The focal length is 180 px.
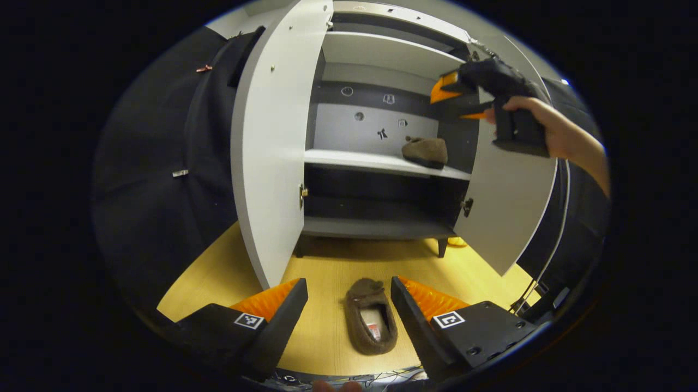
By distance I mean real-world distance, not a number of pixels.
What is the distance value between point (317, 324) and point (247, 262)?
290 millimetres

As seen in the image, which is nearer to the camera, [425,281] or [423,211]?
[425,281]

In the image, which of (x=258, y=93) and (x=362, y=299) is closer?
(x=258, y=93)

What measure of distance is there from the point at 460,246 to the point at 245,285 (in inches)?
29.70

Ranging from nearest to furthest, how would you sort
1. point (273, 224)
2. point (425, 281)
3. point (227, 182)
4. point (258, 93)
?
point (258, 93) < point (273, 224) < point (425, 281) < point (227, 182)

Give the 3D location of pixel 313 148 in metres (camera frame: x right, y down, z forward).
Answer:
(-0.132, -0.217, 0.626)

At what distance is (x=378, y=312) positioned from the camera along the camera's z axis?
0.284m

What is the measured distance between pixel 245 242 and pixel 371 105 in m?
0.637

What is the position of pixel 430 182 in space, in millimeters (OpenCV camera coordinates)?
(332, -77, 650)

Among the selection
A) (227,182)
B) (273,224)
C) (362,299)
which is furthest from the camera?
(227,182)

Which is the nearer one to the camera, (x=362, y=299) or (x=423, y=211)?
(x=362, y=299)

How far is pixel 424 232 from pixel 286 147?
43.5cm

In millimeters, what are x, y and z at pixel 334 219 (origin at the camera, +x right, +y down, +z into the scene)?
(-43, 69, 500)

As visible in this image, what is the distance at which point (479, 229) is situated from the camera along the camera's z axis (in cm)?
36.1

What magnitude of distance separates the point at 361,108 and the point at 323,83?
193mm

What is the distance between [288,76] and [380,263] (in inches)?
22.00

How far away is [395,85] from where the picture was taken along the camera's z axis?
21.00 inches

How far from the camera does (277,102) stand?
7.03 inches

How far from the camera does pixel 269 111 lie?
0.552 ft

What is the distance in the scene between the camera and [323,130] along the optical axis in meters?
0.603

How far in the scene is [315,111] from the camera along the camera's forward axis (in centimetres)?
52.7

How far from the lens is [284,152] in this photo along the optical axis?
0.835 ft

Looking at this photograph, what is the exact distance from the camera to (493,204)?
32.1 centimetres
